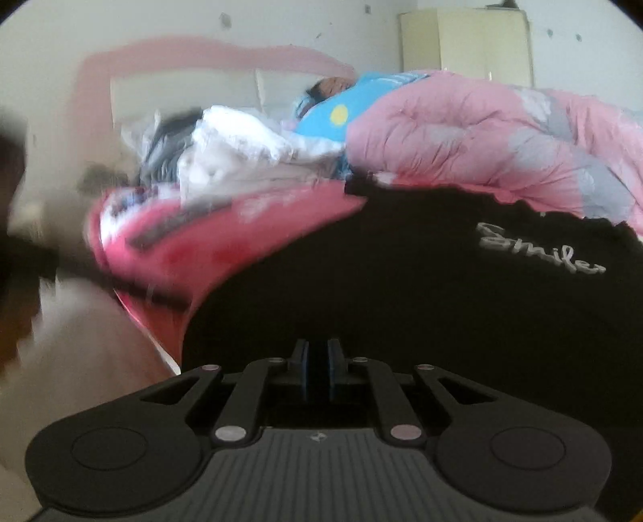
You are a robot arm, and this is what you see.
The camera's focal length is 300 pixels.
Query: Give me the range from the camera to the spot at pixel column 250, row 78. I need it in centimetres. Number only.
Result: 107
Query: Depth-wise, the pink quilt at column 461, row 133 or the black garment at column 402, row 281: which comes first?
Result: black garment
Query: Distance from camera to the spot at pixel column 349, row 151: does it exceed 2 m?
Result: no
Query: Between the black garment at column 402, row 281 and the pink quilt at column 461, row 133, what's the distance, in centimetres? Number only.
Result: 49
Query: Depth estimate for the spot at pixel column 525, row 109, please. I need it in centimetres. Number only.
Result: 47
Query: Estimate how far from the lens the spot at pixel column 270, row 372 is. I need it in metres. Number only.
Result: 0.09
